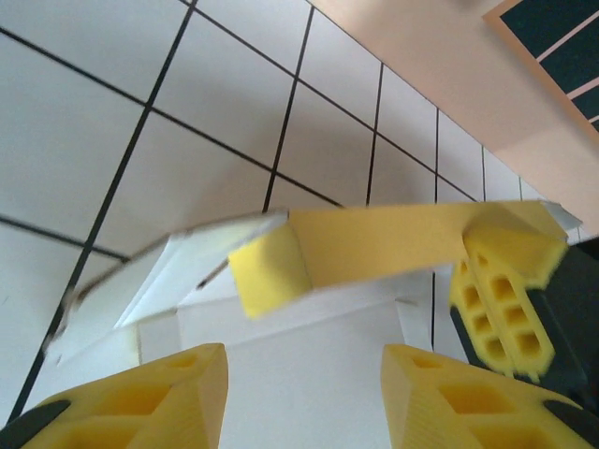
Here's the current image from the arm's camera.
Between the spot at pixel x=440, y=373 and the spot at pixel x=174, y=256, how far is it? (in centimeters) Reply in plain English. Answer: From the spot at pixel x=174, y=256 to the spot at pixel x=440, y=373 it is 9.1cm.
Which one is deeper in the image, the spot at pixel x=350, y=353 or the spot at pixel x=129, y=376? Reply in plain English. Answer: When the spot at pixel x=129, y=376 and the spot at pixel x=350, y=353 are compared by camera distance, the farther is the spot at pixel x=350, y=353.
I'd like to know which is nearer the camera: the spot at pixel x=440, y=373 or the spot at pixel x=273, y=267. Reply in plain English. Answer: Between the spot at pixel x=440, y=373 and the spot at pixel x=273, y=267, the one closer to the camera is the spot at pixel x=440, y=373.
In this image, which is closer: the spot at pixel x=145, y=43 or the spot at pixel x=174, y=256? Reply in plain English. Answer: Comparing how far the spot at pixel x=145, y=43 and the spot at pixel x=174, y=256 are from the camera, the nearer is the spot at pixel x=174, y=256.
How much distance separates the camera from the spot at pixel x=590, y=262? (in centimeters) Reply in plain English. Answer: From the lens, the spot at pixel x=590, y=262 is about 15.7cm away.
